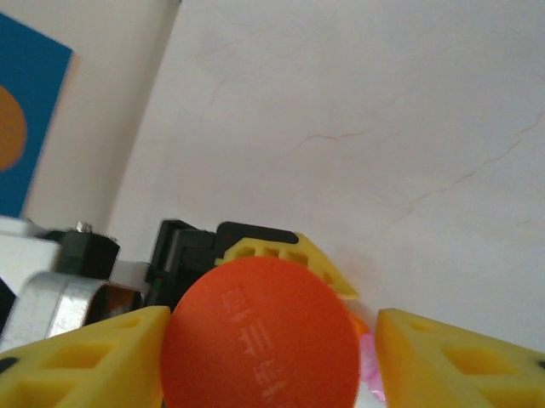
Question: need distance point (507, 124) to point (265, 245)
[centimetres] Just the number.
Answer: 27.9

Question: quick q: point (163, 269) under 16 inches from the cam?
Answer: Yes

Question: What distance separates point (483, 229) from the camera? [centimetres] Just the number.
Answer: 30.0

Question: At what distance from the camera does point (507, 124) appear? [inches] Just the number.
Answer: 11.9

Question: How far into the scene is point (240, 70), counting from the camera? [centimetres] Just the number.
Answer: 52.9

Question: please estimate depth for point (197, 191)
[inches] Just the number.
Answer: 21.0

